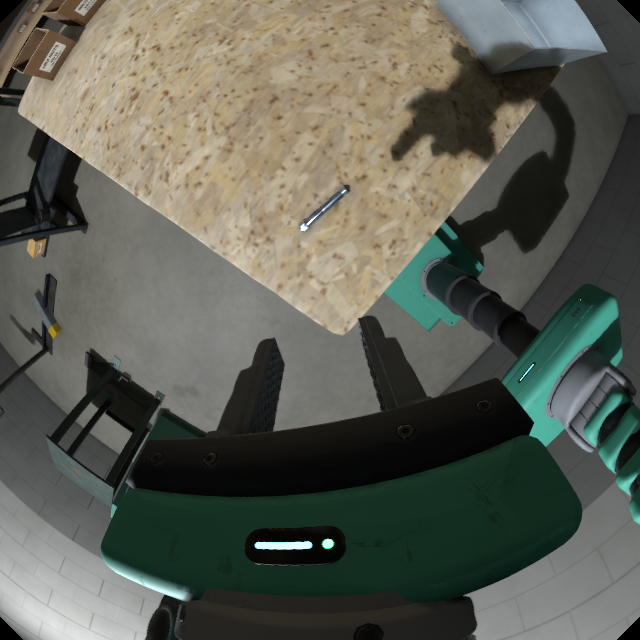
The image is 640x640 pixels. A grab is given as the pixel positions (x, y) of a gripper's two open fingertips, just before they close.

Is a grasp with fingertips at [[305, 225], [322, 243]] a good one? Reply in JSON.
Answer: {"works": false, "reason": "finger_hits_object"}

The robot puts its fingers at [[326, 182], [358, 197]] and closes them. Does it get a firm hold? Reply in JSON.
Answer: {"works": true}

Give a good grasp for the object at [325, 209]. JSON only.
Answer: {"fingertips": [[313, 200], [331, 218]]}

